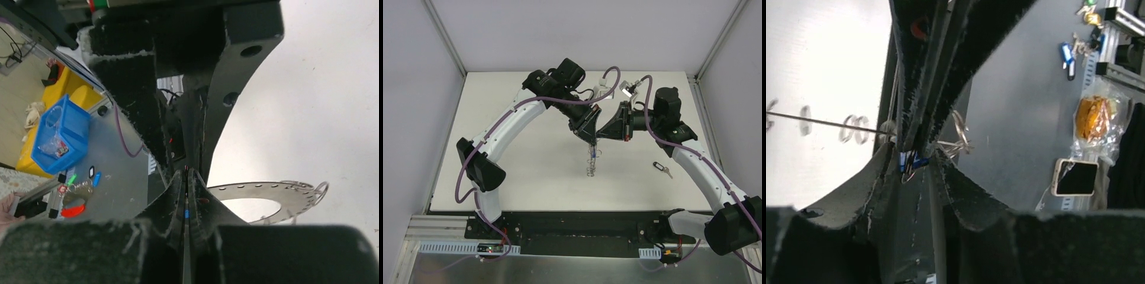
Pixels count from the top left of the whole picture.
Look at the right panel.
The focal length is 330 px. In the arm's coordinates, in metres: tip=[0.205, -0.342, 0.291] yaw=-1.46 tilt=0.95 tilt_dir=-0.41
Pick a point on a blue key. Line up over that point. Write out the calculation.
Blue key: at (911, 162)
Spot straight below the gripper: (781, 107)
Offset right in the picture ~ -0.017 m (measured parallel to the ground, though from here the point appears right of the landing spot)
Offset up in the picture ~ 0.002 m
Picture right, in the arm's axes = (cos(yaw), sin(yaw)) = (cos(-1.46), sin(-1.46)) = (0.111, -0.994)
Picture up, in the arm's axes = (-sin(yaw), cos(yaw)) = (0.994, 0.111)
Move = offset right * picture right + offset up * picture up = -0.017 * (0.111, -0.994) + 0.002 * (0.994, 0.111) = (0.000, 0.017) m
Goal = tip + move = (0.205, -0.342) + (0.000, 0.017) = (0.205, -0.325) m
Distance to move = sqrt(0.000**2 + 0.017**2) = 0.017 m
Already lined up (within 0.02 m)? 0.017 < 0.02, so yes
